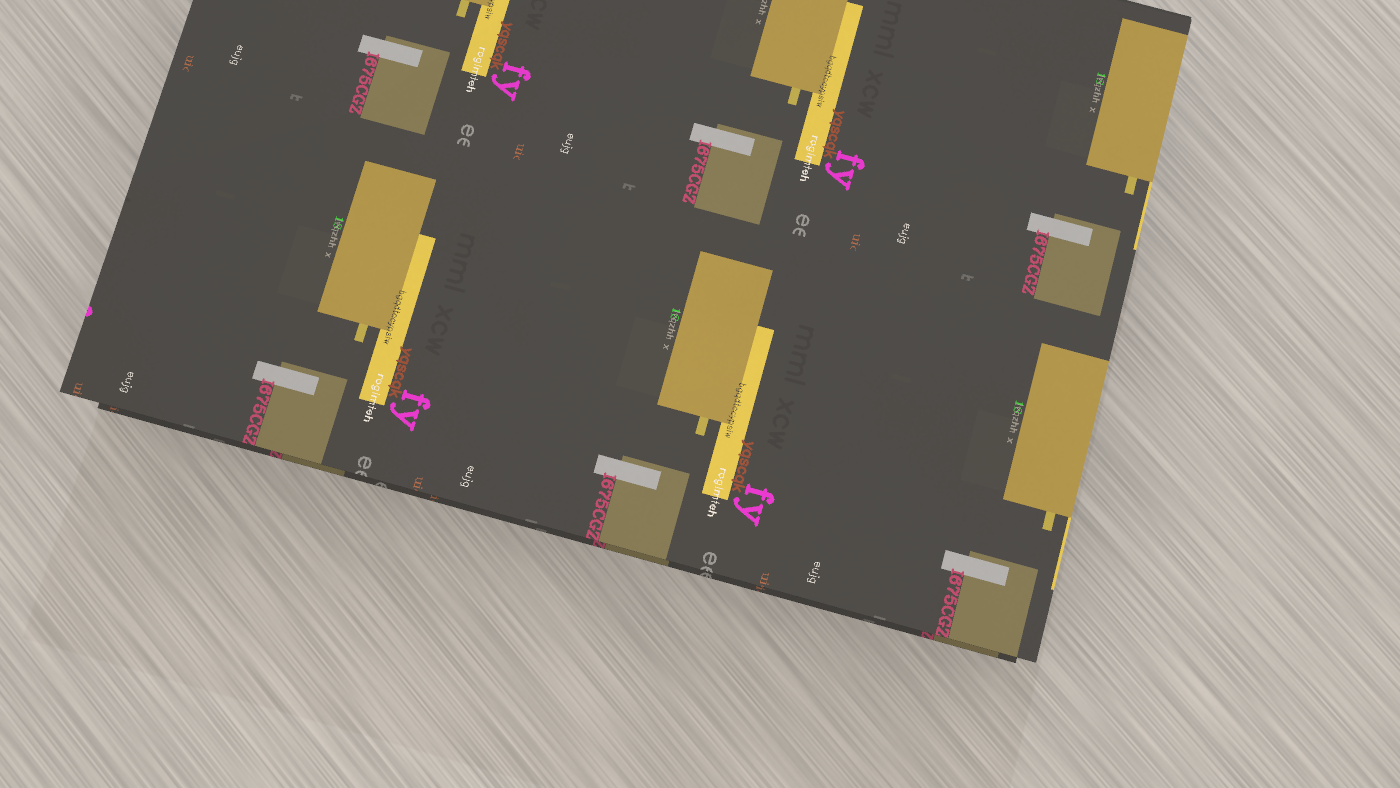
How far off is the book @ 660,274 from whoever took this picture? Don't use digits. thirty-three centimetres
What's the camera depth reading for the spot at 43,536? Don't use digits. thirty-five centimetres
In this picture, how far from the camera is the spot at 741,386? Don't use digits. thirty-three centimetres
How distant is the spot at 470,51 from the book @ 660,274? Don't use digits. six centimetres
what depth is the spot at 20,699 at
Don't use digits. thirty-four centimetres
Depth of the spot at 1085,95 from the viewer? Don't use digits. thirty-four centimetres
